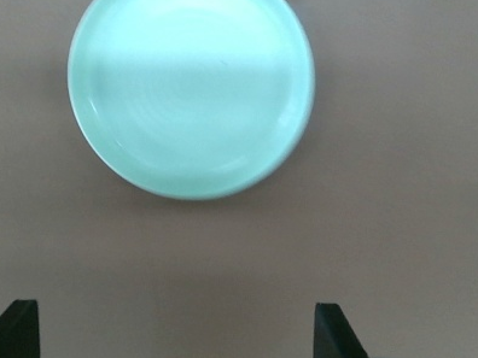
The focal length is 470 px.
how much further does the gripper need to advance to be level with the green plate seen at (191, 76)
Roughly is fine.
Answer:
Close to 0.22 m.
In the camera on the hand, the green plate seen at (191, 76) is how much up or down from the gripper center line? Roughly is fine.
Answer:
0.09 m up relative to the gripper axis.
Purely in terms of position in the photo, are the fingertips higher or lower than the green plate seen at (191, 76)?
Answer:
In the photo, the fingertips appear lower than the green plate seen at (191, 76).
